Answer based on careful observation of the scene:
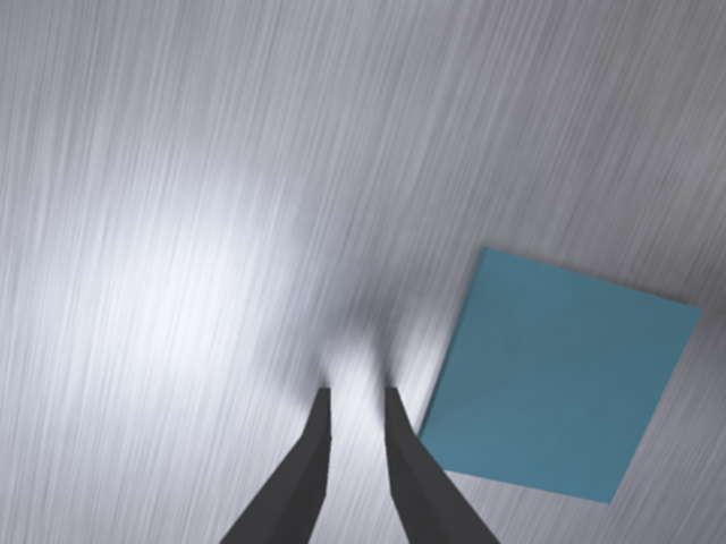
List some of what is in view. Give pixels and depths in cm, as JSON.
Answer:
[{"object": "tile", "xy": [551, 377], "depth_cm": 11.6}]

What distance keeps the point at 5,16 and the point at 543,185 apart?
0.153 meters

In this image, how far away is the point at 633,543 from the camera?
137mm

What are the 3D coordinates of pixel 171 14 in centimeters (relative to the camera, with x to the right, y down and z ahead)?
(-5.0, -6.8, 9.2)

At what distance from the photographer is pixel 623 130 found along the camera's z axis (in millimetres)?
106

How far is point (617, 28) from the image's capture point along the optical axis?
10.0cm

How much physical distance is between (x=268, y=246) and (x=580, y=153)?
99 millimetres

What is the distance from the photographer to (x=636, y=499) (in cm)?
13.3

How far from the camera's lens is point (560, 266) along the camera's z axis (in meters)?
0.113

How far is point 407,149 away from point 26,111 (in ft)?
0.341

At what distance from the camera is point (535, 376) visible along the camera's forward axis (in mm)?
115

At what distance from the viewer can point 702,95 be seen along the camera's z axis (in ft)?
0.346

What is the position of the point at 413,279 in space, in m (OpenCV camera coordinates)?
(0.016, 0.002, 0.110)

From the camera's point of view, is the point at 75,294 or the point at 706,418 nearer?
the point at 75,294

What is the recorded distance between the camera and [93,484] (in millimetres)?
116

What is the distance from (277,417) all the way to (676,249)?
0.467ft

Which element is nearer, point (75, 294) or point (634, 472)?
point (75, 294)
